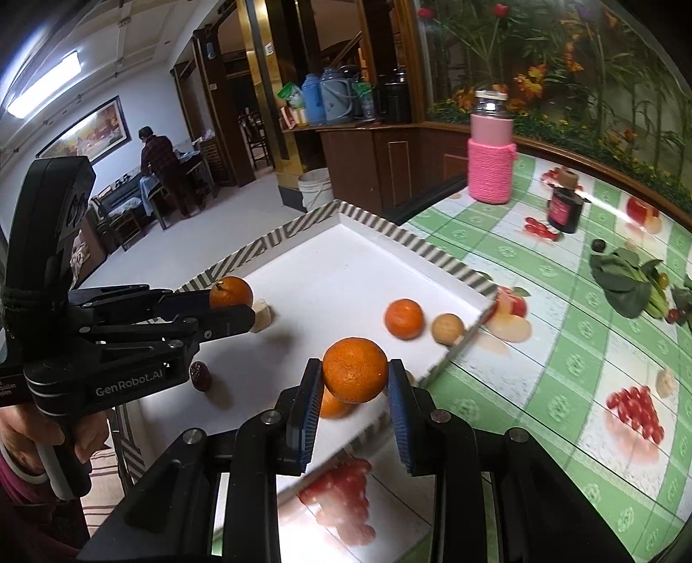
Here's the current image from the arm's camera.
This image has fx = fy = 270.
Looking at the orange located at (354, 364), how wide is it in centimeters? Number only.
2.8
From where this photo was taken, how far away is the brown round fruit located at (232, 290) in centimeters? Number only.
16.0
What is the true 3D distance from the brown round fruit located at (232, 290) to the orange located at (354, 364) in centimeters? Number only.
9.9
